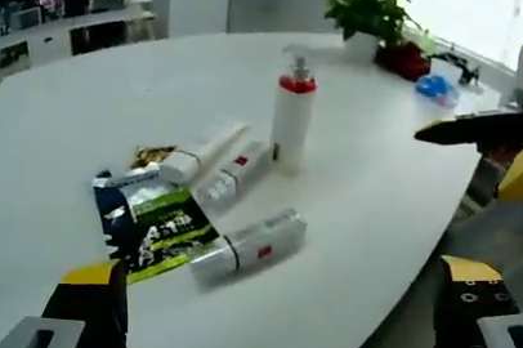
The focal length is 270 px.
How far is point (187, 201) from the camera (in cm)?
30.2
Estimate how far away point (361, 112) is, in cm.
59.3
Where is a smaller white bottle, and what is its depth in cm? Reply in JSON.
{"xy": [295, 87], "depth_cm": 30.9}
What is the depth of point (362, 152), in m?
0.45
